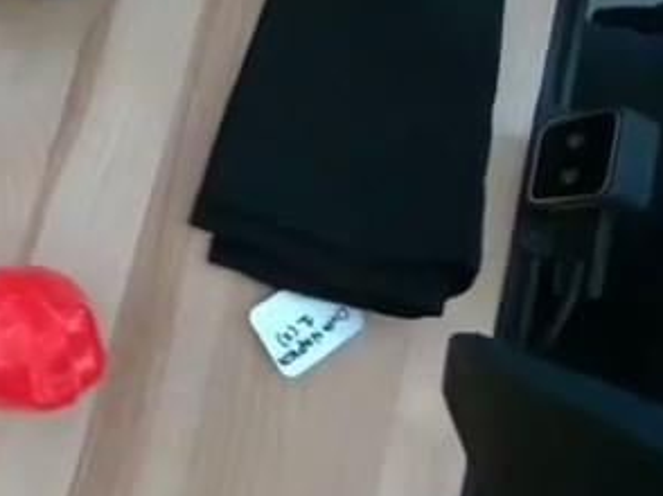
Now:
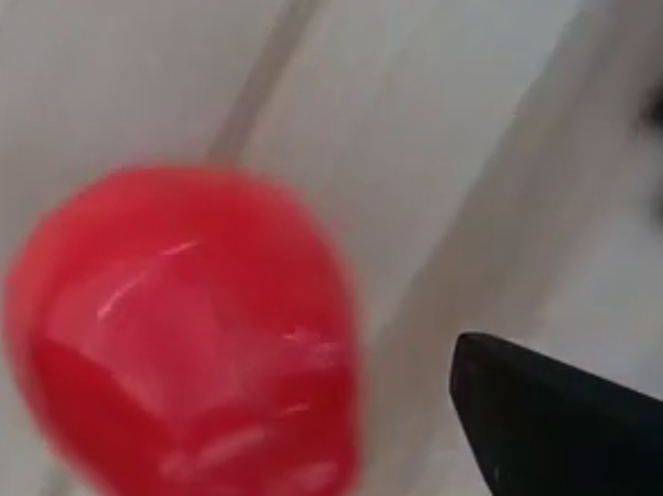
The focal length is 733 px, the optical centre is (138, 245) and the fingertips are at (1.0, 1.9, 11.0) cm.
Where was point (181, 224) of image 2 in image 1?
[15, 286]
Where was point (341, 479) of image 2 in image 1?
[99, 368]
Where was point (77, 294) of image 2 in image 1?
out of view
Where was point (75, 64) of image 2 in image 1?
out of view
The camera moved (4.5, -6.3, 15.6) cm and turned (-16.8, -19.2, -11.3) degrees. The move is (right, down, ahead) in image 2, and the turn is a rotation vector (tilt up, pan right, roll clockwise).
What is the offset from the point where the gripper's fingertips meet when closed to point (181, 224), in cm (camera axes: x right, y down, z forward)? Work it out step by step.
In image 1: (15, 286)
Lens distortion: small
With the camera's turn undone = (15, 286) rotated by (16.8, 19.2, 11.3) degrees = (279, 66)
Parallax in y = 66 - 224 = -158 px
Pixels from centre = 66 - 245 = -179 px
Depth = (focal length · move down - pixels from centre · move ahead) / parallax = (733 · (-6.3) - (-179) · 15.6) / (-158) = (-4617.9 - (-2792.4)) / (-158) = -1825.5 / (-158) = 11.6 cm
Right of the camera = (x - centre x) · depth / focal length = (181 - 138) · 11.6 / 733 = 0.7 cm
Down from the camera = (y - centre y) · depth / focal length = (224 - 245) · 11.6 / 733 = -0.3 cm
From the fingertips = (right, down, depth) - fingertips = (0.7, -0.3, 11.6) - (1.0, 1.9, 11.0) = (-0.3, -2.2, 0.6) cm
Would closing now pinch that exact spot? no
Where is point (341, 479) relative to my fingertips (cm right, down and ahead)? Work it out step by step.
In image 1: (99, 368)
Lens distortion: small
With the camera's turn undone = (99, 368) rotated by (16.8, 19.2, 11.3) degrees = (347, 166)
Parallax in y = 166 - 479 = -313 px
Pixels from centre = 166 - 245 = -79 px
Depth = (focal length · move down - pixels from centre · move ahead) / parallax = (733 · (-6.3) - (-79) · 15.6) / (-313) = (-4617.9 - (-1232.4)) / (-313) = -3385.5 / (-313) = 10.8 cm
Right of the camera = (x - centre x) · depth / focal length = (341 - 138) · 10.8 / 733 = 3.0 cm
Down from the camera = (y - centre y) · depth / focal length = (479 - 245) · 10.8 / 733 = 3.4 cm
From the fingertips = (right, down, depth) - fingertips = (3.0, 3.4, 10.8) - (1.0, 1.9, 11.0) = (2.0, 1.5, -0.2) cm
Would closing now pinch that exact spot? maybe
